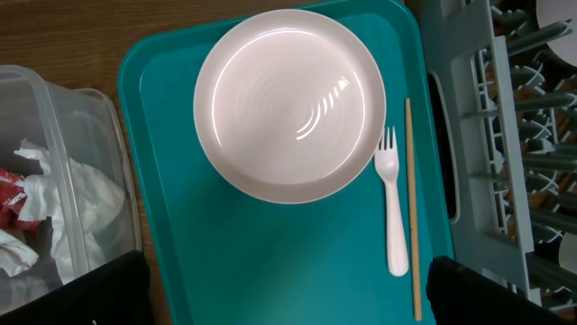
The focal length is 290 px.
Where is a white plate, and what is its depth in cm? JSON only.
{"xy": [289, 91], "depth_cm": 29.6}
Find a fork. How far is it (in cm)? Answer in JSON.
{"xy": [385, 153], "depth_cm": 30.2}
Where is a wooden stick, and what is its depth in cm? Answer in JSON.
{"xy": [416, 267], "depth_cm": 31.5}
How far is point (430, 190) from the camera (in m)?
0.305
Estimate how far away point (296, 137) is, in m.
0.300
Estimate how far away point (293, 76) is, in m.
0.294
